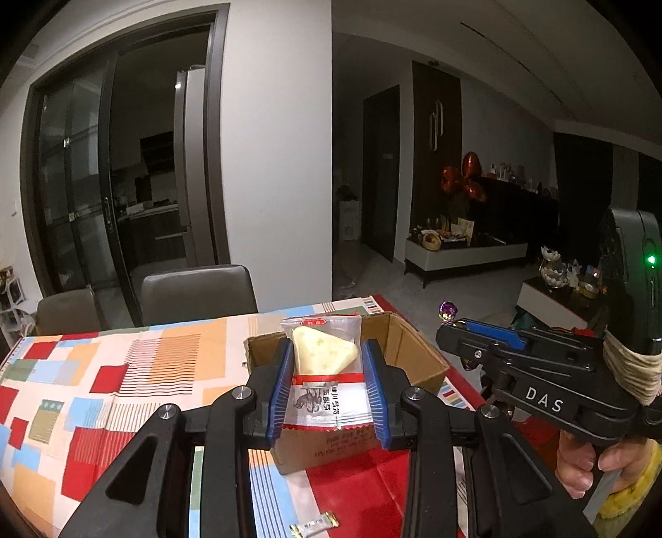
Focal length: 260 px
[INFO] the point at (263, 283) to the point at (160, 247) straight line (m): 2.3
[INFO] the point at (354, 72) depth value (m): 2.5
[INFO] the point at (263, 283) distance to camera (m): 1.5
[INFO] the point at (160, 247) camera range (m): 2.8
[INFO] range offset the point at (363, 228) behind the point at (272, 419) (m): 3.6
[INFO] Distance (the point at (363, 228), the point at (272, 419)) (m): 3.7
